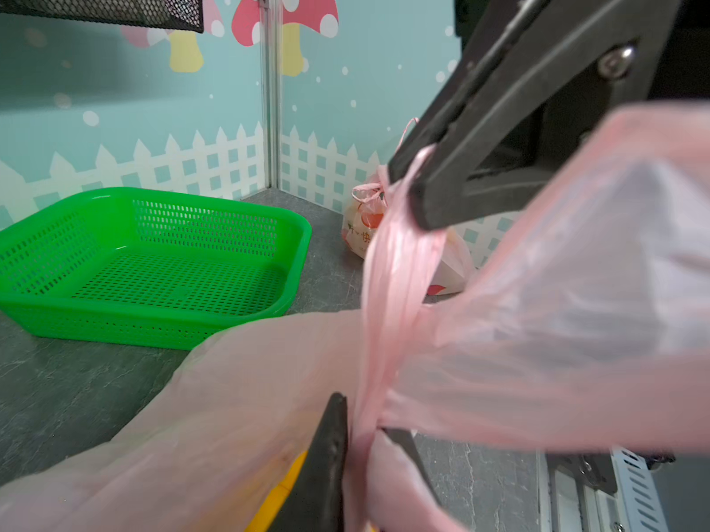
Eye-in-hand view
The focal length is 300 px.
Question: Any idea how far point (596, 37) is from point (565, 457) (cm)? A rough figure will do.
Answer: 43 cm

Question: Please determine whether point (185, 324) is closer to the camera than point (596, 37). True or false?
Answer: false

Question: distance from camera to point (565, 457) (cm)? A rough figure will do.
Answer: 35 cm

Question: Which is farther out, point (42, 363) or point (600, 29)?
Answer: point (42, 363)

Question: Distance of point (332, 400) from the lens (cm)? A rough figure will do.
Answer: 9 cm

